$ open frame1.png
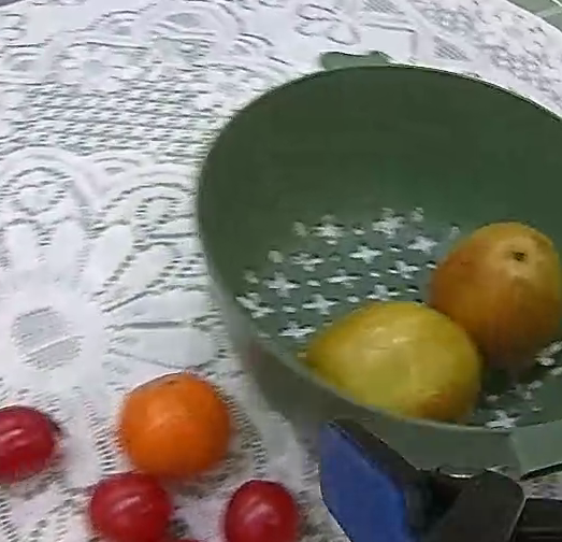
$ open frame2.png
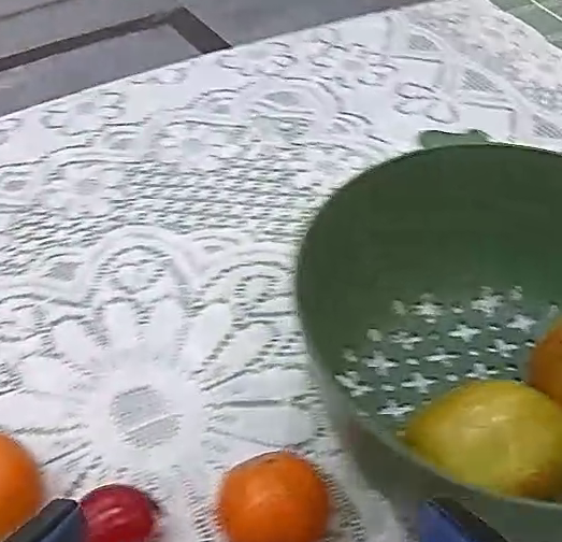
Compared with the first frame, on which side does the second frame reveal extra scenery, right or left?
left
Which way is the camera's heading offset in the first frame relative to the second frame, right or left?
right
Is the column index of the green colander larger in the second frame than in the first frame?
yes
